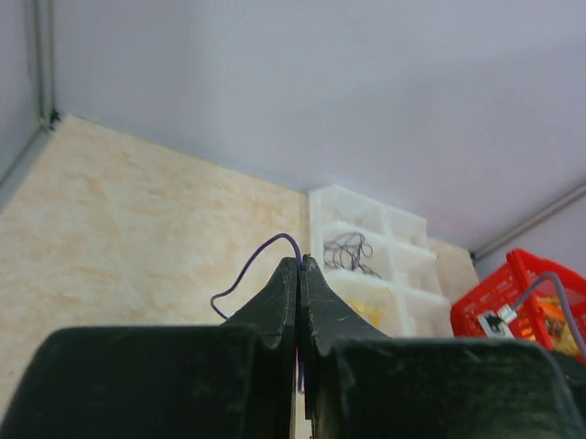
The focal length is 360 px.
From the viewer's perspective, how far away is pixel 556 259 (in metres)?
0.933

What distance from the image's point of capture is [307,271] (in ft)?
0.406

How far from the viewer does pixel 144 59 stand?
642 millimetres

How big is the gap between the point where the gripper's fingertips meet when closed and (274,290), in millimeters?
45

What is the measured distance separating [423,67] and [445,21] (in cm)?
8.2

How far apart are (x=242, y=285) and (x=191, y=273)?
0.310 feet

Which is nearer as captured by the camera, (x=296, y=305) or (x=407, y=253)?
(x=296, y=305)

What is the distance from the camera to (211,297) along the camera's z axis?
2.034 ft

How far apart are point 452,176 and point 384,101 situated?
0.295 meters

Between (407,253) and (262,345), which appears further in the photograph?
(407,253)

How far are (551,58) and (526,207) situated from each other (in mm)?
444

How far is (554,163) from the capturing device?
0.853m

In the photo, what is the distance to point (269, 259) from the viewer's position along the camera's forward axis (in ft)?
2.394

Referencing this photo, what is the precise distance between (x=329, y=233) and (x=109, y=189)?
441 mm

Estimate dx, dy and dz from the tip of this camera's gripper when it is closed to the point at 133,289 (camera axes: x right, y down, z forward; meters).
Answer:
(-0.264, 0.092, 0.420)

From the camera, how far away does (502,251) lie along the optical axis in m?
1.073

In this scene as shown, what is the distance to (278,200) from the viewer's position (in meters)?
0.841

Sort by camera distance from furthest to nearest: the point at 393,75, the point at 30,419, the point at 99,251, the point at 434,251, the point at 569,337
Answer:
the point at 434,251 > the point at 569,337 > the point at 393,75 > the point at 99,251 > the point at 30,419

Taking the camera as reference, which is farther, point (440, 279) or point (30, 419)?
point (440, 279)

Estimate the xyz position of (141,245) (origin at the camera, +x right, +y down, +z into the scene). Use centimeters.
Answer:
(-27.2, 4.4, 61.9)

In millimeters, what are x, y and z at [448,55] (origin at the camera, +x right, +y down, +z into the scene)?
(274, -301, 646)

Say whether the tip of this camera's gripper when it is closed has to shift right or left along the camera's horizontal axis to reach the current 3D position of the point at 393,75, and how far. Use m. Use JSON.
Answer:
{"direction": "right", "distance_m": 0.180}

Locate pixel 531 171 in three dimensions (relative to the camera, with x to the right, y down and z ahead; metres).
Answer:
(0.576, -0.120, 0.873)

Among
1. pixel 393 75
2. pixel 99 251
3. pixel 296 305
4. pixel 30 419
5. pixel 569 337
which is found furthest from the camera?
pixel 569 337

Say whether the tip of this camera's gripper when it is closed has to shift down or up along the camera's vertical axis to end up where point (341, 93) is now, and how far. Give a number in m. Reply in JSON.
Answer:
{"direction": "up", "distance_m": 0.268}

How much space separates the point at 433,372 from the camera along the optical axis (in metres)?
0.031

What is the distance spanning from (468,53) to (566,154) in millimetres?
400
